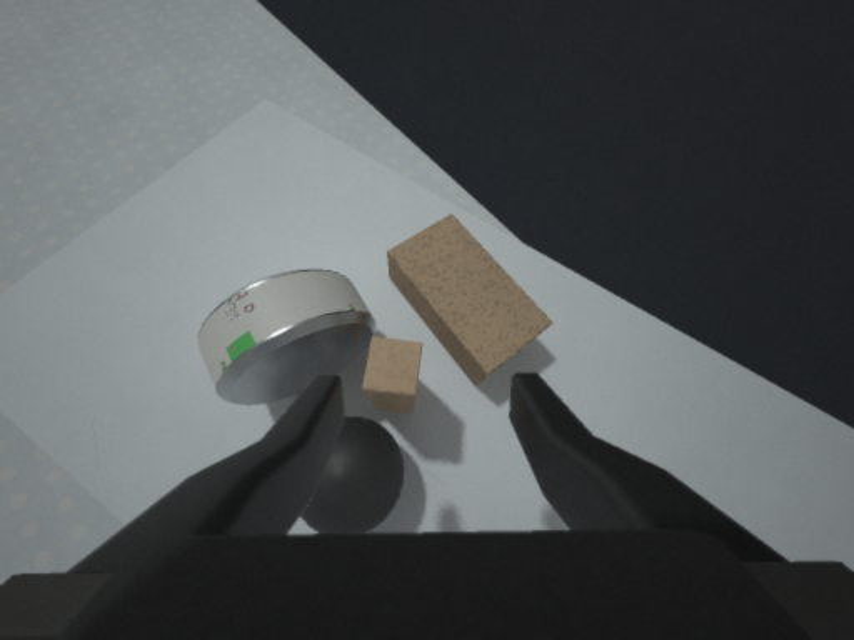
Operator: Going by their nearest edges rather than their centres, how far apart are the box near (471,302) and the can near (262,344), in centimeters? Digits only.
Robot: 3.2
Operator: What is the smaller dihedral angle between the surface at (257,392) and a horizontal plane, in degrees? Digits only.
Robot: 90
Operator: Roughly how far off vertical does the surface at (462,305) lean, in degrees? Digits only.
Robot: 90
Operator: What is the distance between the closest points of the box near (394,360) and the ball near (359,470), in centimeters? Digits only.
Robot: 0.8
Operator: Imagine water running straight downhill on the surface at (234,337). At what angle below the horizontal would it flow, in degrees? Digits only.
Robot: 23
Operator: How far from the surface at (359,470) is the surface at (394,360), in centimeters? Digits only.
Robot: 5.2
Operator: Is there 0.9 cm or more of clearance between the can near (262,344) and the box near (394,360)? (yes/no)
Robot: yes
